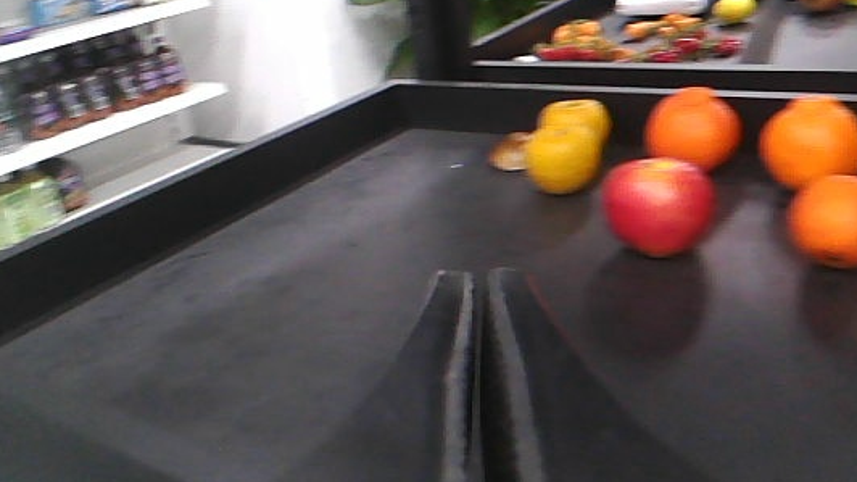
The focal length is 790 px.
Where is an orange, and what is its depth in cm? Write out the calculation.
Pixel: (843, 213)
Edge pixels: (837, 266), (845, 176)
Apparent size = sqrt((845 - 837)^2 + (266 - 176)^2) = 90 px
True size ≈ 7.5 cm
Depth = focal length * true size / apparent size = 790 * 7.5 / 90 = 65.8 cm
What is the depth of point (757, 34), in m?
1.281
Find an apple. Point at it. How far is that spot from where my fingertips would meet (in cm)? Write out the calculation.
Where the fingertips would meet: pixel (475, 331), depth ≈ 12.0 cm
Apple: pixel (658, 200), depth ≈ 69.4 cm
Forward = object depth - fingertip depth = 69.4 - 12.0 = 57.4 cm
Right of the fingertips ≈ 16.0 cm
Down from the fingertips ≈ 2.9 cm
Straight-line distance = sqrt(forward^2 + right^2 + down^2) = sqrt(57.4^2 + 16.0^2 + 2.9^2) = 59.7 cm
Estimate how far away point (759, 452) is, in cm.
48.9
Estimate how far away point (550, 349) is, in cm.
9.4
